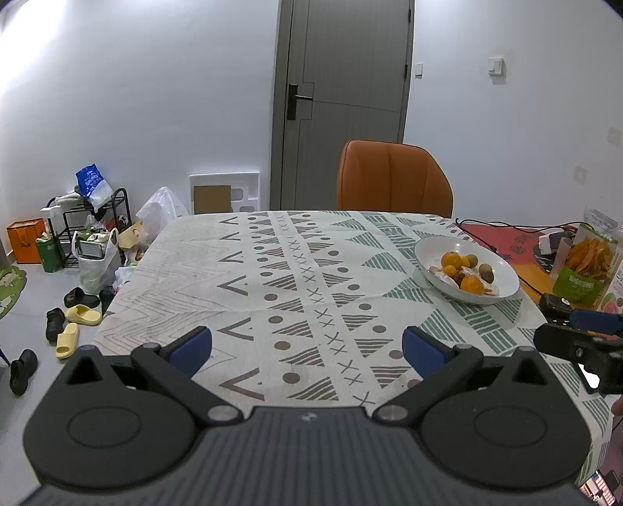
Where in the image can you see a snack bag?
(588, 265)

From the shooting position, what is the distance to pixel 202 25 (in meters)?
1.224

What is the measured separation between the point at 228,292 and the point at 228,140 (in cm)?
152.2

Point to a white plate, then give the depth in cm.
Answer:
(506, 278), 43.3 cm

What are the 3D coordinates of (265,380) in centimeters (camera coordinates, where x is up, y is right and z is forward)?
(-12.2, -4.3, 27.4)

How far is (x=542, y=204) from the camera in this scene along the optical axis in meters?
0.801

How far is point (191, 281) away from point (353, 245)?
0.960 feet

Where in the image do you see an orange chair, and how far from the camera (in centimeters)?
[393, 179], 98.1 centimeters

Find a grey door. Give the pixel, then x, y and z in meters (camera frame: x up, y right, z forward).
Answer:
(347, 97), at (1.031, 0.245, 1.625)

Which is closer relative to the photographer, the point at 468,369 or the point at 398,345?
the point at 468,369

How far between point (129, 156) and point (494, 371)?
2.029 meters

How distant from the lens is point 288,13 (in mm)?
1284

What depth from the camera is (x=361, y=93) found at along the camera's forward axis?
162.5 cm

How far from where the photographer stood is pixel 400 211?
1.011 m

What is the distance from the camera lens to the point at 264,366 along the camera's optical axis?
0.953 feet

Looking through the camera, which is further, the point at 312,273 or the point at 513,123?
the point at 513,123

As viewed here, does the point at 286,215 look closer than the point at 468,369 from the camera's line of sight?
No

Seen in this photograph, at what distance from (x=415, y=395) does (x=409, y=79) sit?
2.087 meters

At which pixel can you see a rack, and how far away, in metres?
(90, 218), 1.481 metres

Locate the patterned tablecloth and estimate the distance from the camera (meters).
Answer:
(296, 273), 0.444 meters

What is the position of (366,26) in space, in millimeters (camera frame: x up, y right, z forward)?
(1506, 372, 1389)

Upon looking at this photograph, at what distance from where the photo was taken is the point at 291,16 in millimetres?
1295

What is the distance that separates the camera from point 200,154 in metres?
1.644
